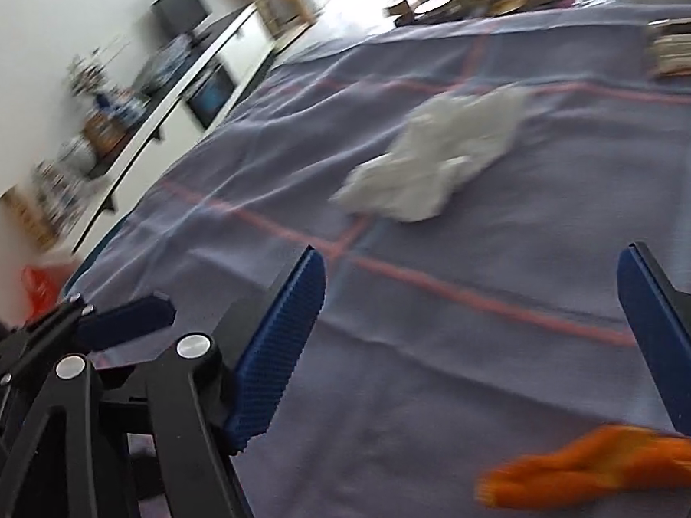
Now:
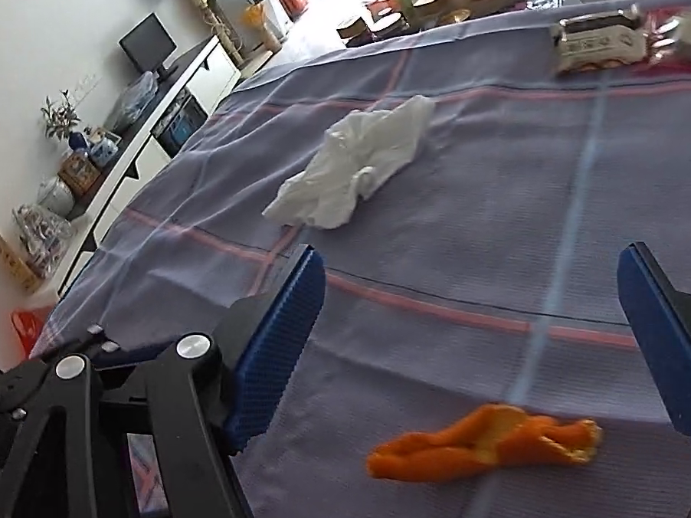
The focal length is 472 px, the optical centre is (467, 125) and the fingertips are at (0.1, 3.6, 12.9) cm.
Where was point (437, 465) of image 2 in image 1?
[558, 491]
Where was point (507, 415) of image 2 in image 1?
[630, 436]
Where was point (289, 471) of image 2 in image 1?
[369, 491]
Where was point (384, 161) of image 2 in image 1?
[473, 151]
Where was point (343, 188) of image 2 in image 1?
[427, 177]
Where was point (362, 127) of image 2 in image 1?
[448, 112]
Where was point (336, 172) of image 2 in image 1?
[420, 160]
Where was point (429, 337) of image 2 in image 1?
[534, 349]
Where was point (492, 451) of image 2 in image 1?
[615, 474]
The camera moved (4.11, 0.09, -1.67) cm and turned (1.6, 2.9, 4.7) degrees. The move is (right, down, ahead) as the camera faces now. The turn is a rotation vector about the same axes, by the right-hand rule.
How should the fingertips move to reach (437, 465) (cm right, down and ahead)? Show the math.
Match in image 1: (558, 491)
Lens distortion: too large to triangulate
Depth by eye ≈ 12.8 cm
Right of the camera ≈ -1.0 cm
Down from the camera ≈ 11.4 cm
Offset = (right, down, depth) − fingertips = (-1.0, 11.4, 12.8) − (0.1, 3.6, 12.9) = (-1.1, 7.8, -0.1) cm
Would closing now pinch that exact spot? no
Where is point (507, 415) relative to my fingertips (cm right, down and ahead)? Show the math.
Match in image 1: (630, 436)
Lens distortion: too large to triangulate
Depth by eye ≈ 13.7 cm
Right of the camera ≈ 1.3 cm
Down from the camera ≈ 9.8 cm
Offset = (right, down, depth) − fingertips = (1.3, 9.8, 13.7) − (0.1, 3.6, 12.9) = (1.2, 6.2, 0.8) cm
Would closing now pinch that exact spot? no
